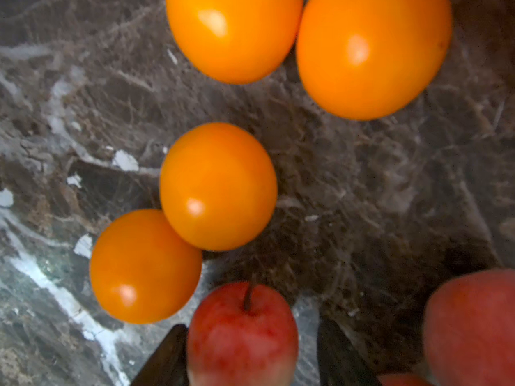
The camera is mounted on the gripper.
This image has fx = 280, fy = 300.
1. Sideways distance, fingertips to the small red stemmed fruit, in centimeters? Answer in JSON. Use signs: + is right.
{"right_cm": -0.4}
